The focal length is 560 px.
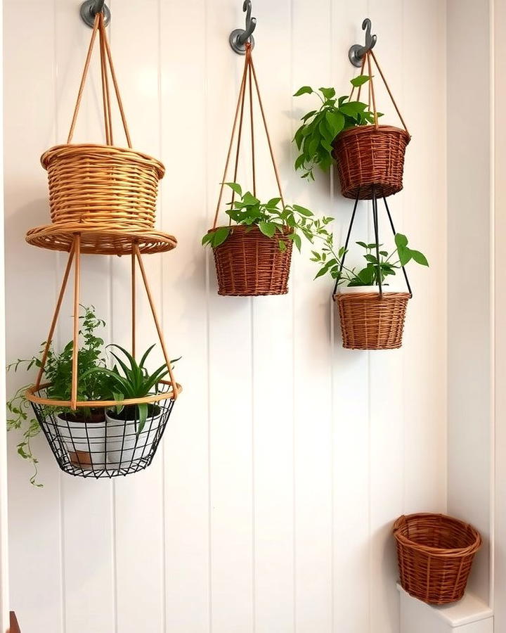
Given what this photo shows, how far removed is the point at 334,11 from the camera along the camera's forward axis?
1.45 m

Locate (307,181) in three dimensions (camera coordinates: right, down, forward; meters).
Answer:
(0.14, -0.35, 1.43)

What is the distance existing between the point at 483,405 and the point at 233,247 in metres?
0.80

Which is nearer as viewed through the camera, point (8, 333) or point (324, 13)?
point (8, 333)

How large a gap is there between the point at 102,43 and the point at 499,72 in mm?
976

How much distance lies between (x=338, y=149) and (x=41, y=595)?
1.20 meters

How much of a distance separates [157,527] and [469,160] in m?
1.24

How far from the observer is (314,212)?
1.44 m

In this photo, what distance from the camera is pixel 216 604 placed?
134cm

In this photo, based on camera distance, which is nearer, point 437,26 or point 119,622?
point 119,622

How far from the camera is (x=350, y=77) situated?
148 cm

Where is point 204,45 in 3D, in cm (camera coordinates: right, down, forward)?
(-11, -64, 132)

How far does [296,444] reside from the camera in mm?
1426

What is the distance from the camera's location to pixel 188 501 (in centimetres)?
131

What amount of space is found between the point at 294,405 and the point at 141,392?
0.50 m

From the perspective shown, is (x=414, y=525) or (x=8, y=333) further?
(x=414, y=525)

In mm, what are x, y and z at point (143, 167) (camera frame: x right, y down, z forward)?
(-189, -257, 963)

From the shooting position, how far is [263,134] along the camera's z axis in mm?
1385

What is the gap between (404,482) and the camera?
5.13 feet

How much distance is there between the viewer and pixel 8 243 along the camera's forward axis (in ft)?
3.80

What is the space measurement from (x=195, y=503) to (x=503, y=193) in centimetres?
108
